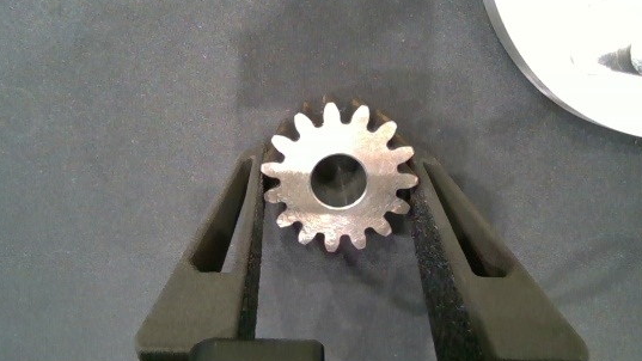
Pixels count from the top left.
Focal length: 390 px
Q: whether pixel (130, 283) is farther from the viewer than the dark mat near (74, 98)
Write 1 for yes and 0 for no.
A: 1
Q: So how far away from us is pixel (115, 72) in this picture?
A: approximately 11.9 centimeters
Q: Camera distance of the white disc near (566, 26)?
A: approximately 11.1 centimeters
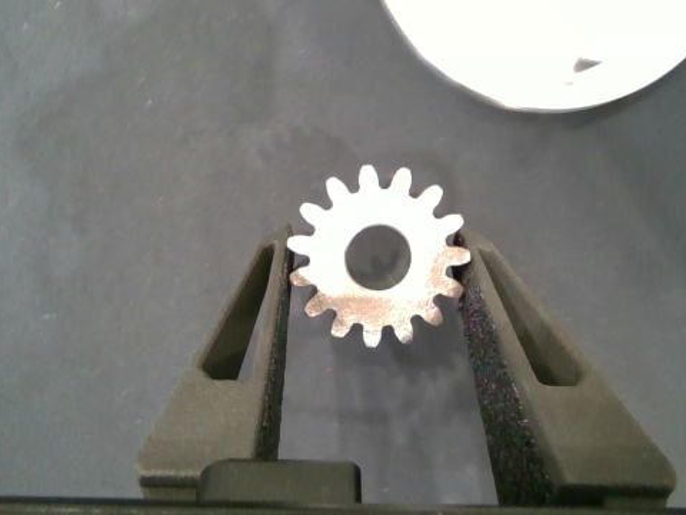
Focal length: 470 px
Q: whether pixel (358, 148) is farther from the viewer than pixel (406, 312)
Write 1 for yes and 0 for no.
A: 1
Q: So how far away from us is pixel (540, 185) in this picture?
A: approximately 18.4 centimeters
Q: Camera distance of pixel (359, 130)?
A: approximately 17.8 centimeters
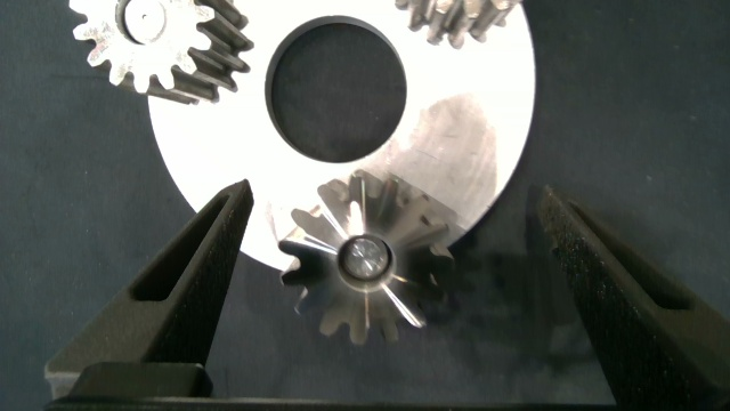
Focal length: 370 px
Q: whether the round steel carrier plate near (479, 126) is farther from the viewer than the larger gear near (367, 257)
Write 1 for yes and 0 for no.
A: 1
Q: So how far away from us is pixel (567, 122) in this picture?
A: approximately 13.5 centimeters
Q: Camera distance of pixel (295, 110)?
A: approximately 13.8 centimeters
